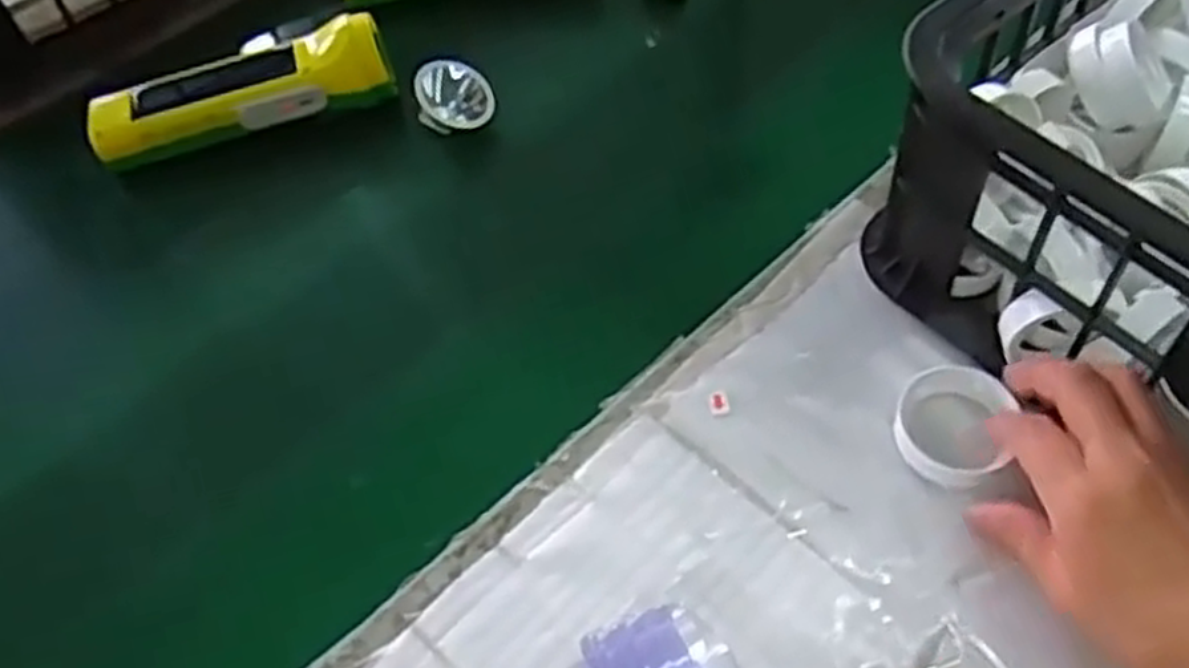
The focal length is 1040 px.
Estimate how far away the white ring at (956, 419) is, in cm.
45.7
